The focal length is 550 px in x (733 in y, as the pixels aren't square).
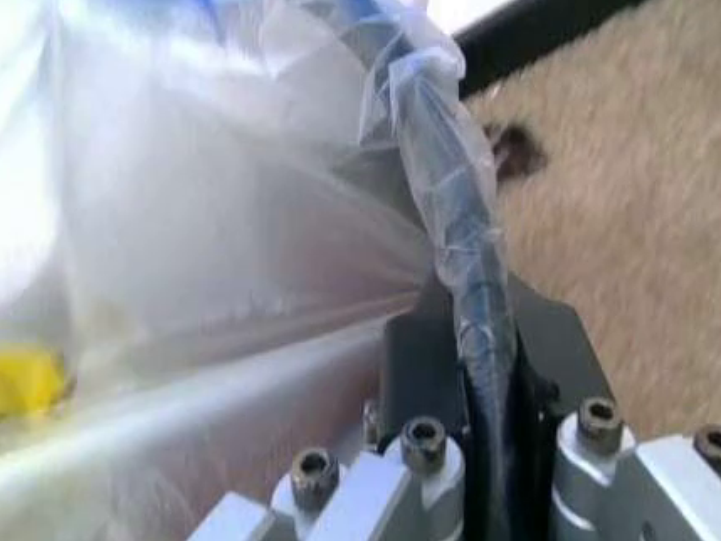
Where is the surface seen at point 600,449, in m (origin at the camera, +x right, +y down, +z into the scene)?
(0.039, 0.022, 0.085)

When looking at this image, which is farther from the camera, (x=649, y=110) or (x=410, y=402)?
(x=649, y=110)

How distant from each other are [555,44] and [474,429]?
1.282 ft

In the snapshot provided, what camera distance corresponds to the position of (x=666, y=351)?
1.066 ft

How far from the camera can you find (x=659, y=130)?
0.369m

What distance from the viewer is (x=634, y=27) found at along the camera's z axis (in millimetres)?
402

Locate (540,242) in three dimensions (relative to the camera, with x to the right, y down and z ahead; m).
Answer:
(0.134, -0.015, 0.395)

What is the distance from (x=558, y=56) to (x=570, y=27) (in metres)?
0.018

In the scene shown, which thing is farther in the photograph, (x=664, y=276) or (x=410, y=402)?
(x=664, y=276)

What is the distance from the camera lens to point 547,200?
40.2 cm

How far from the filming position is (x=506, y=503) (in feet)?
0.316

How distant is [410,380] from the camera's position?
0.333 ft

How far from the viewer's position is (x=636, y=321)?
34.0cm

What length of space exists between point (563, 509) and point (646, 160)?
13.28 inches

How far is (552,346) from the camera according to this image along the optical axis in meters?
0.105

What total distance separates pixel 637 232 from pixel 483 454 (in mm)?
311

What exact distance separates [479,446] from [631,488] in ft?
0.093

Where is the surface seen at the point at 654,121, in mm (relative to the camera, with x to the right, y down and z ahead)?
(210, -80, 373)

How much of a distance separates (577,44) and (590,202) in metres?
0.108

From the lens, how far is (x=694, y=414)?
30.8cm

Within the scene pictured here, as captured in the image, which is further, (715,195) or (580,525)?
(715,195)
